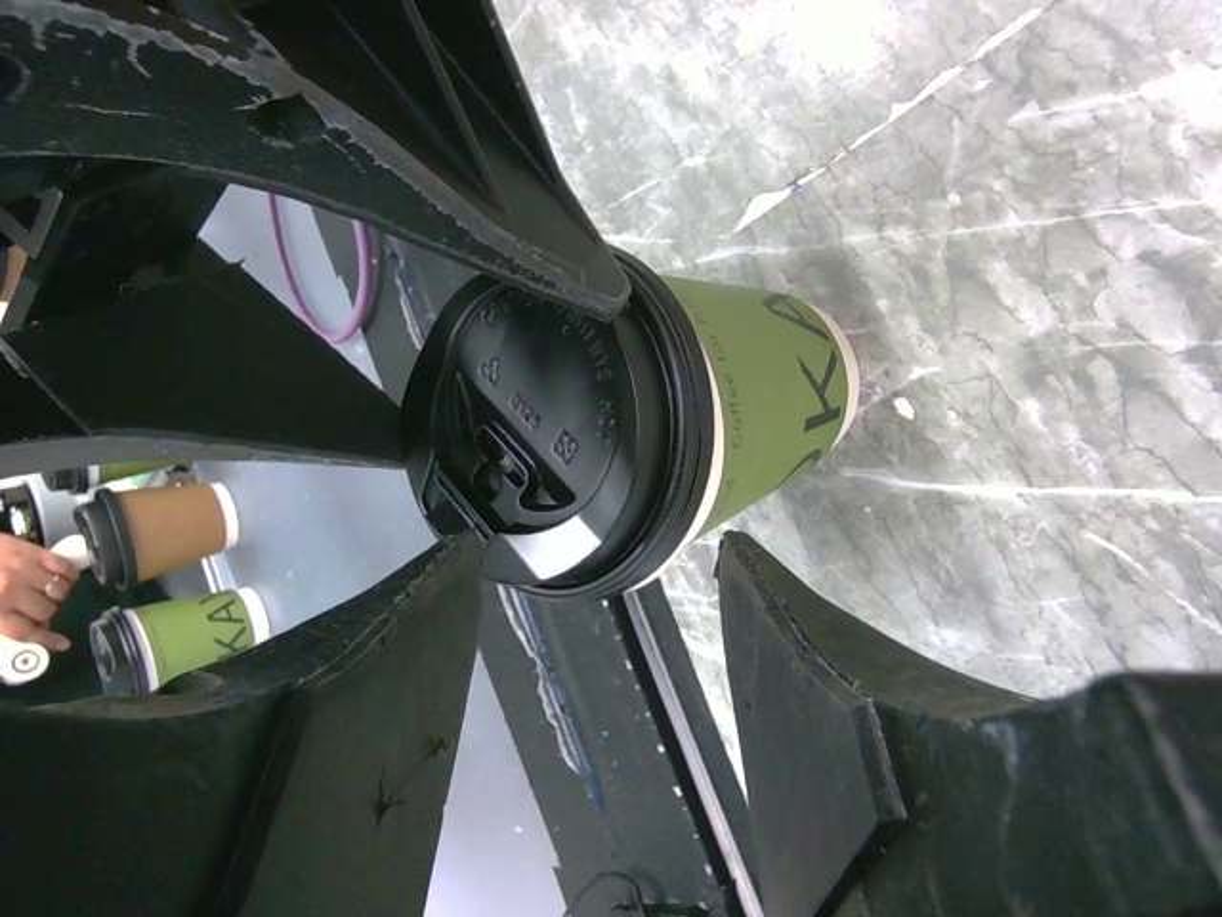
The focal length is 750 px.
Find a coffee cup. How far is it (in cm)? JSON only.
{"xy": [146, 533], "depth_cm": 61.0}
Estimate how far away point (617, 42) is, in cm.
29.9
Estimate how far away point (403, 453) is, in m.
0.203
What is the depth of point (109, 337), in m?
0.163
